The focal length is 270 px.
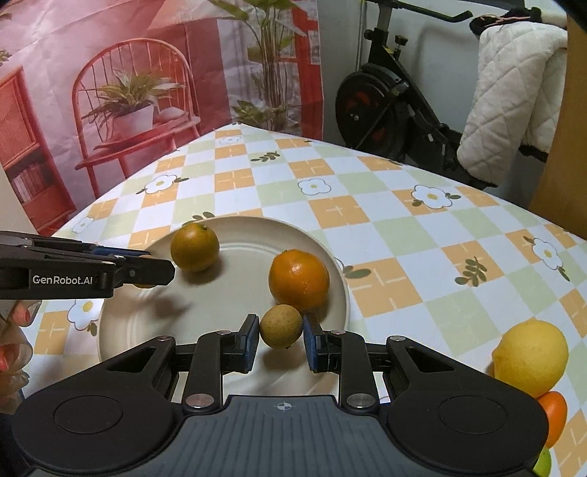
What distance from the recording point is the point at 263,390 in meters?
0.16

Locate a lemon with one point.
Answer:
[530, 358]

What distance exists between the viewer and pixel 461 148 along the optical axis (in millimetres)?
594

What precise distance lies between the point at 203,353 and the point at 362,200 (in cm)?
27.9

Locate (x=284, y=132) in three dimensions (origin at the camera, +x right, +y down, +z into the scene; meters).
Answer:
(0.010, -0.493, 1.007)

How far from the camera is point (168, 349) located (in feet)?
0.27

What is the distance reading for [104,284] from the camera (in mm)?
117

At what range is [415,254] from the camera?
0.24 metres

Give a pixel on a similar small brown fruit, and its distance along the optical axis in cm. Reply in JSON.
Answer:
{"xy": [281, 325], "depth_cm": 13.4}

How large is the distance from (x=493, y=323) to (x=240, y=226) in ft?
0.82

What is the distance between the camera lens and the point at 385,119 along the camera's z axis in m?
1.01

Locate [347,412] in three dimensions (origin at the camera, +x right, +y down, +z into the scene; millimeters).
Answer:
(15, 36, 55)

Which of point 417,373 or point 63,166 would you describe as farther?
point 63,166

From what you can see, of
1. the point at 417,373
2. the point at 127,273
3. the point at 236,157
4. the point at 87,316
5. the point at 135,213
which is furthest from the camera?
the point at 236,157

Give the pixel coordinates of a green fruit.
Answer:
(543, 462)

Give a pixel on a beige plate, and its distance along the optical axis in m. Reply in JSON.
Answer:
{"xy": [242, 235], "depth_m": 0.259}

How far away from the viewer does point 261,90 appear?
859mm

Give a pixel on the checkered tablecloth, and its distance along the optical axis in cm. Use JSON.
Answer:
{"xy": [385, 220], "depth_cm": 28.4}

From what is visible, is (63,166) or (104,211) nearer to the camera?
(104,211)

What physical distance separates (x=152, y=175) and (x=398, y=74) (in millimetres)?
1011

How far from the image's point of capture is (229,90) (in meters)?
0.81

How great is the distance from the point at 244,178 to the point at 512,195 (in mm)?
976
